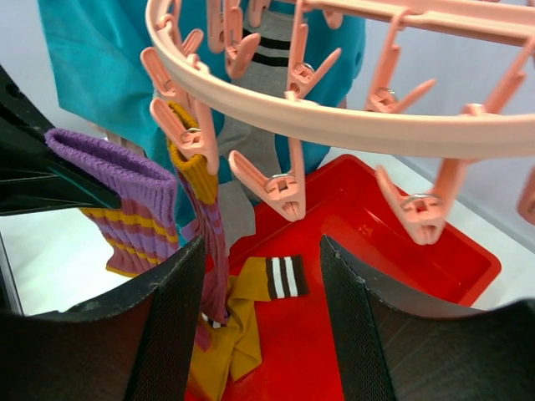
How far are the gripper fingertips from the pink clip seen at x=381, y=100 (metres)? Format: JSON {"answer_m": 0.125}
